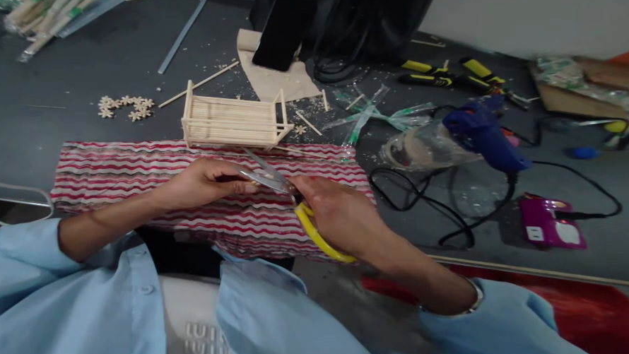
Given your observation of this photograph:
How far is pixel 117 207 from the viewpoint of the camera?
19.5 centimetres

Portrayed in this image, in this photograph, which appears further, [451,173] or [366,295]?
[366,295]

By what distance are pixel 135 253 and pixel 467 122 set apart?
17.13 inches

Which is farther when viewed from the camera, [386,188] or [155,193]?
[386,188]

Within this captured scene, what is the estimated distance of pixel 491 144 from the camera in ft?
1.13

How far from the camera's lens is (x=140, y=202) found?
7.99 inches

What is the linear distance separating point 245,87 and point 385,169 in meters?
0.30

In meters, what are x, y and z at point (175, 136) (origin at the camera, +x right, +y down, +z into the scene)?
(-0.206, -0.081, 0.291)

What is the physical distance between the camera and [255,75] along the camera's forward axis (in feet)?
1.25

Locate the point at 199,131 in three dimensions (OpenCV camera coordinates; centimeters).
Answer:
(-15.3, -8.2, 27.1)

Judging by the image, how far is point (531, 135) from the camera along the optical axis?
0.65 meters

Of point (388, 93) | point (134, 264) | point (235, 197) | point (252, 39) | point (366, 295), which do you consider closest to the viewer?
point (134, 264)

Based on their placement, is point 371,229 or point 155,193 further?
point 371,229

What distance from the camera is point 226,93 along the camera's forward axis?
34.7 cm

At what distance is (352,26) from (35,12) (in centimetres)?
53.2

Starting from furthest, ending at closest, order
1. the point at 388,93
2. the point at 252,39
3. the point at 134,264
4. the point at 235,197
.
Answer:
1. the point at 388,93
2. the point at 252,39
3. the point at 235,197
4. the point at 134,264

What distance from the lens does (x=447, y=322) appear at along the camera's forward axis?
299 millimetres

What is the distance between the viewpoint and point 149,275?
187 millimetres

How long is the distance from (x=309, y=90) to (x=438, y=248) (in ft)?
1.30

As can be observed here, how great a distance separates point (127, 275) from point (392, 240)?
0.888 ft

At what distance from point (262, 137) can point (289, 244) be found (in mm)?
204

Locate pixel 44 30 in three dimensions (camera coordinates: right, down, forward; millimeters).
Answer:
(-418, -317, 213)

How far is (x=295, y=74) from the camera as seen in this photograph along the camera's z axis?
0.42 metres
